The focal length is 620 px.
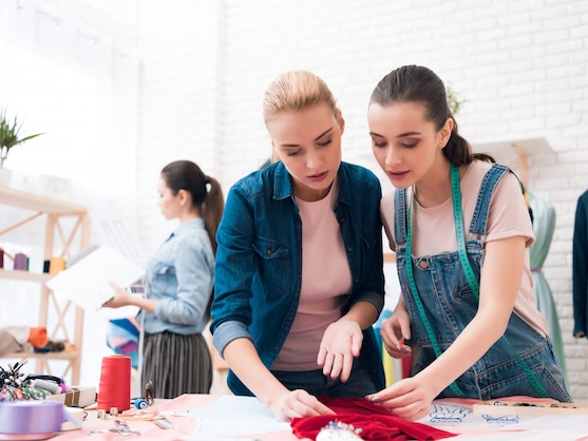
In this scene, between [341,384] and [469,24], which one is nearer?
[341,384]

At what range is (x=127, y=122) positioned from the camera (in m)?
5.28

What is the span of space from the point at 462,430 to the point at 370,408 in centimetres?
19

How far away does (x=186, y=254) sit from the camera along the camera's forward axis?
9.10 feet

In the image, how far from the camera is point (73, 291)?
2.66 meters

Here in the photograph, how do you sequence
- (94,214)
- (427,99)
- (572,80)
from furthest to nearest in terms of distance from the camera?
(94,214)
(572,80)
(427,99)

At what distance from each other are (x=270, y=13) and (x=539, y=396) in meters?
4.52

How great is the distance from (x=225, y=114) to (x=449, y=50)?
1.93 metres

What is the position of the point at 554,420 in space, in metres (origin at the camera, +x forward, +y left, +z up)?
(1.16, -0.49, -0.37)

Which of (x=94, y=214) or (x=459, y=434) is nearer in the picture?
(x=459, y=434)

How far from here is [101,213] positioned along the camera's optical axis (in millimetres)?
4939

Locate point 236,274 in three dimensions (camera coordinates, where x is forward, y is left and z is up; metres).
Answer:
(1.42, 0.13, -0.12)

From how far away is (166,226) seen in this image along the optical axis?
502 cm

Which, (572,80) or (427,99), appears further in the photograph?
(572,80)

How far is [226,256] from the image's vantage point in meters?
1.43

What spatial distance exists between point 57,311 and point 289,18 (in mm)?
2926

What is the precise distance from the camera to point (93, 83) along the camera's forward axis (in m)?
5.02

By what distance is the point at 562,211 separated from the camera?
3972 mm

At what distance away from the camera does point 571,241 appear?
3934 millimetres

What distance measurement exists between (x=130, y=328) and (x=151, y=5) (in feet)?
11.8

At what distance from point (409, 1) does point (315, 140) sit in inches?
148

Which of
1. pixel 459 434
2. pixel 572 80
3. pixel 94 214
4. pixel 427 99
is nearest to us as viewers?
pixel 459 434

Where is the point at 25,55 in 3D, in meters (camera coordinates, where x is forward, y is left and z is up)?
(4.44, 1.89, 1.16)
